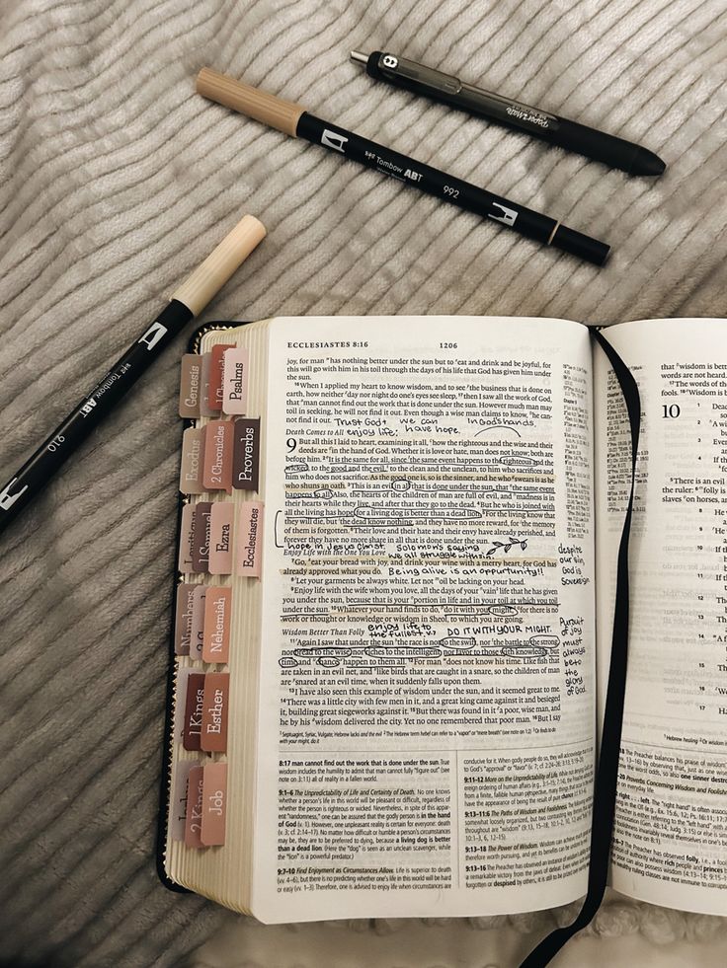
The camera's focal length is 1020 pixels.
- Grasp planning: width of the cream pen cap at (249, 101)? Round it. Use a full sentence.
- Measured across, the cream pen cap at (249, 101) comes to 1 centimeter.
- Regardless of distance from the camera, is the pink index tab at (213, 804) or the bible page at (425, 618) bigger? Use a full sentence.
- Of the pink index tab at (213, 804) and the bible page at (425, 618), the one you would call bigger is the bible page.
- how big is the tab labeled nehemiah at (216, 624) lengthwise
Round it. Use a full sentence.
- End to end, the tab labeled nehemiah at (216, 624) spans about 3 centimeters.
